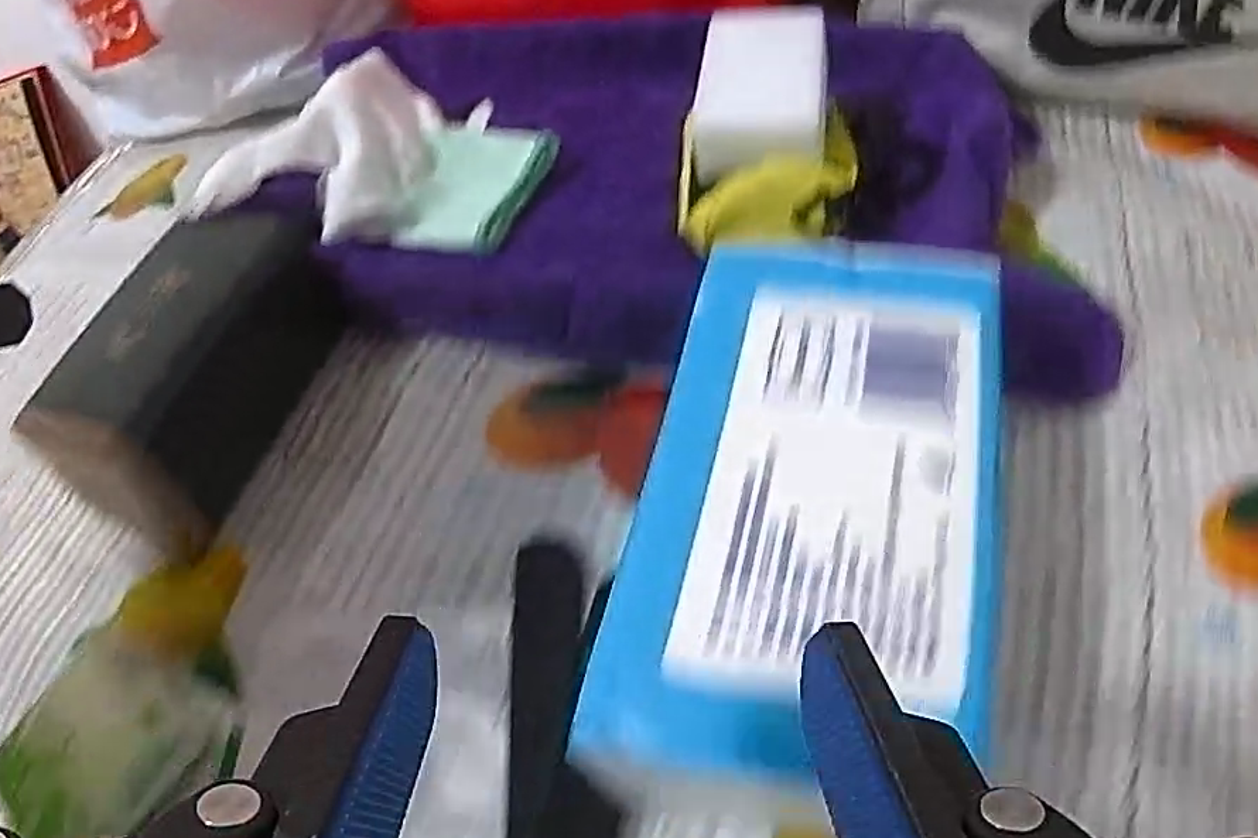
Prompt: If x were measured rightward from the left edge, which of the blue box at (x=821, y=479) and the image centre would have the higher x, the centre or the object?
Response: the object

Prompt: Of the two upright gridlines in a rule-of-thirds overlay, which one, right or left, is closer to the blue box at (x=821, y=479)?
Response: right

